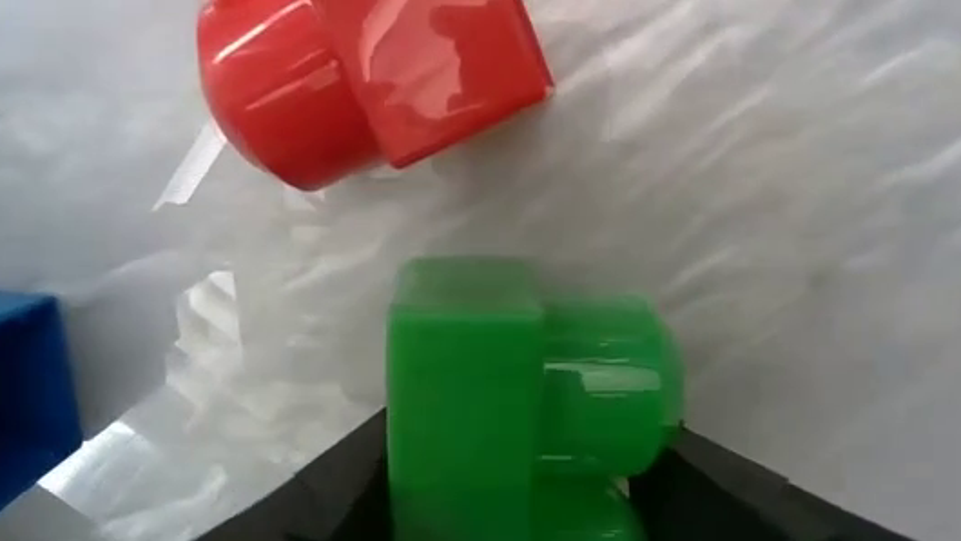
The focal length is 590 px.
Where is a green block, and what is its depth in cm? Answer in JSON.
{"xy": [535, 380], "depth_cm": 7.3}
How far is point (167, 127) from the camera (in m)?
0.096
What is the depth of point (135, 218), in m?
0.103
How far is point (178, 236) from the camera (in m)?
0.103
